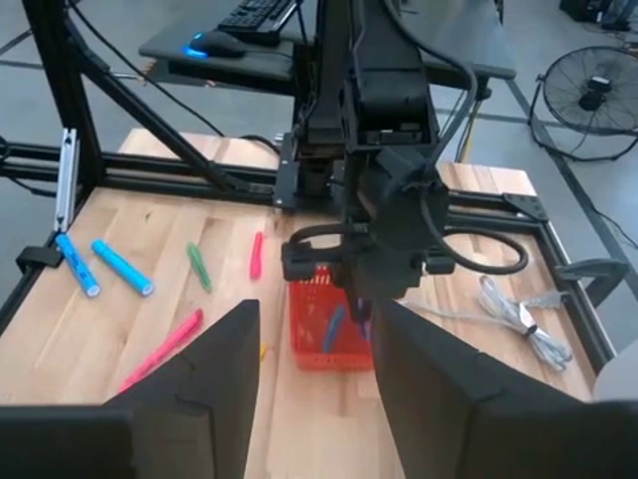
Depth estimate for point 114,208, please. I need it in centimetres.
About 65.5 cm.
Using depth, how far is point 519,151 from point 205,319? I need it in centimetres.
About 250.1 cm.
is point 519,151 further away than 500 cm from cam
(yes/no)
No.
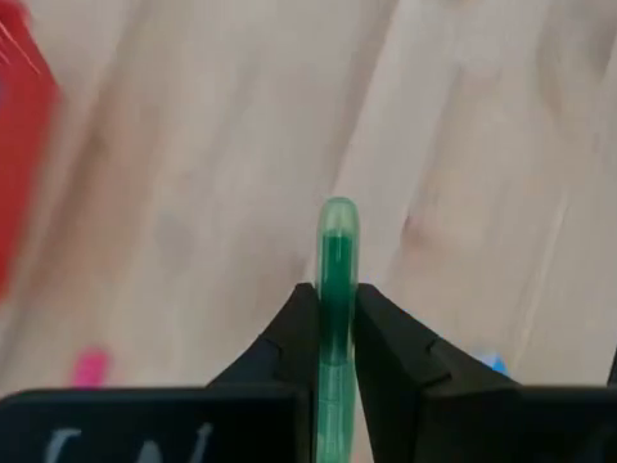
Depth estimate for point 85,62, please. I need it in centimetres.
About 22.7 cm.
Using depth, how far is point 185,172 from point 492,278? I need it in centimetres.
About 19.1 cm.
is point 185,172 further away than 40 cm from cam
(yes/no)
No.
